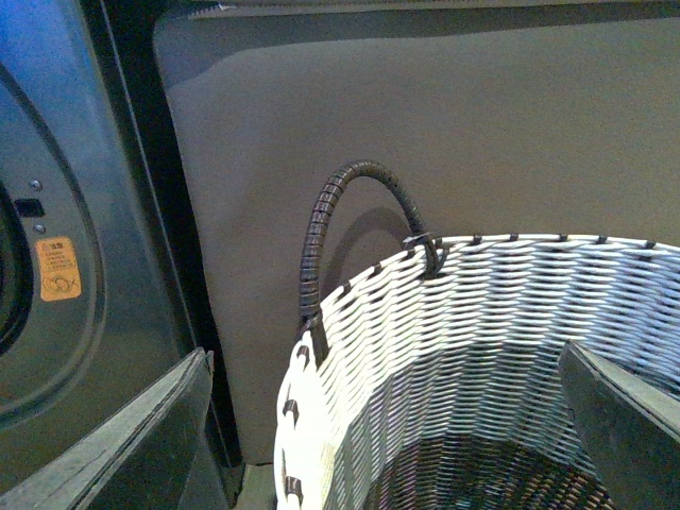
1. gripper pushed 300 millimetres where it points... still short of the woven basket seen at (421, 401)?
Nope.
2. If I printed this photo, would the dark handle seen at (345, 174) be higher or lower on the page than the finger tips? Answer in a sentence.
The dark handle seen at (345, 174) is higher in the photo.
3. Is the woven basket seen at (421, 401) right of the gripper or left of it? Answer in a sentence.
In the photo, the woven basket seen at (421, 401) is found to the right of the gripper.
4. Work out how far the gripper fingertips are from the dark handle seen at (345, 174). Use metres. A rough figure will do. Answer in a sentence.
From the fingertips, the distance to the dark handle seen at (345, 174) comes to 0.17 metres.
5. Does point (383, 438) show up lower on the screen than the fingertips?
Yep.
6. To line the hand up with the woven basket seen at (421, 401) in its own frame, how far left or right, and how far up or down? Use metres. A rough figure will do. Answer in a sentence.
The in-plane displacement from the gripper axis to the woven basket seen at (421, 401) amounts to 0.07 metres right and 0.26 metres down.
